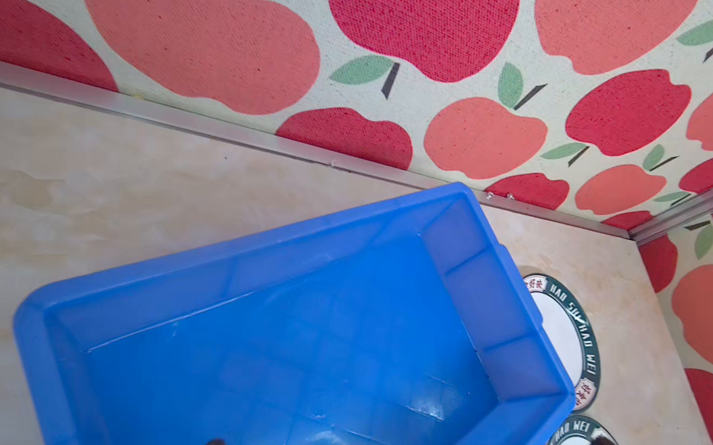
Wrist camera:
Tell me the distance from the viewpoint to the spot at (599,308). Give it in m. Roughly 0.562 m from the viewpoint.
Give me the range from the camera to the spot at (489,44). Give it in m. Somewhere near 0.384 m.
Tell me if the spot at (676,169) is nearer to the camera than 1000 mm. yes
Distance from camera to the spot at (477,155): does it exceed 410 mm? yes
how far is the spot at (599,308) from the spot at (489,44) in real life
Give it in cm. Estimated: 45.0 cm.
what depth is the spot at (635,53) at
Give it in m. Approximately 0.396 m.
